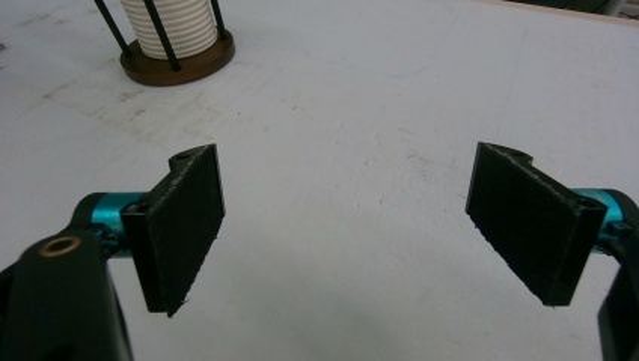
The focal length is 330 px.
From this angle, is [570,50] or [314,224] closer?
[314,224]

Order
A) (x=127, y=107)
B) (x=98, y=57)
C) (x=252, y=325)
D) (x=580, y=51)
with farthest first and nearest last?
(x=98, y=57)
(x=580, y=51)
(x=127, y=107)
(x=252, y=325)

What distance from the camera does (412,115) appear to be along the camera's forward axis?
24.9 centimetres

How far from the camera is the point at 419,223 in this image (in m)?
0.185

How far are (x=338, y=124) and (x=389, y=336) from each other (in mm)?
151

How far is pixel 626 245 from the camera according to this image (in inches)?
2.71

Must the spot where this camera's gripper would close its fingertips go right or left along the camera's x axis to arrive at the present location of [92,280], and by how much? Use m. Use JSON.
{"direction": "left", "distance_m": 0.047}

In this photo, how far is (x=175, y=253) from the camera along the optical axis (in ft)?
0.260

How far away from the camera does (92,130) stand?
0.253 m

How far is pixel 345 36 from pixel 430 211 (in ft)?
0.744

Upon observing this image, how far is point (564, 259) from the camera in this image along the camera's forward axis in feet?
0.240

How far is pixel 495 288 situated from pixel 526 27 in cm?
30.8

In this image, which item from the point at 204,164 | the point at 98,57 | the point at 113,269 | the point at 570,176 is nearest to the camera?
the point at 204,164

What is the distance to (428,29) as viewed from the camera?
0.344 metres

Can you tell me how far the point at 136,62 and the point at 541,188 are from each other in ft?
1.082

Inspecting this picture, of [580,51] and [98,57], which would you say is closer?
[580,51]

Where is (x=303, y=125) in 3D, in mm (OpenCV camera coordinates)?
(-11, -41, 246)

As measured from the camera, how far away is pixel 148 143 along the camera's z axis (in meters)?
0.239

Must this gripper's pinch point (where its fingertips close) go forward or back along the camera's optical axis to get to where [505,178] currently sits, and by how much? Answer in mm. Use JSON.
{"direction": "back", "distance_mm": 19}

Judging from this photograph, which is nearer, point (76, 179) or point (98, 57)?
point (76, 179)

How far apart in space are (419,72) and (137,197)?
0.265m

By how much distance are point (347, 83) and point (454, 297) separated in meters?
0.191

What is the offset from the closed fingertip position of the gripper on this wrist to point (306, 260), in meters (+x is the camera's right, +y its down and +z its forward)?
(-0.015, 0.036, 0.060)

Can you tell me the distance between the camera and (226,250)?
0.584 ft

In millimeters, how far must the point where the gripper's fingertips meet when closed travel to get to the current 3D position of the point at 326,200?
86

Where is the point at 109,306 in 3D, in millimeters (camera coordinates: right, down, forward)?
(-32, 20, 50)

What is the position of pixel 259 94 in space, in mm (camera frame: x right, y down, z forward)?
(-50, -73, 276)
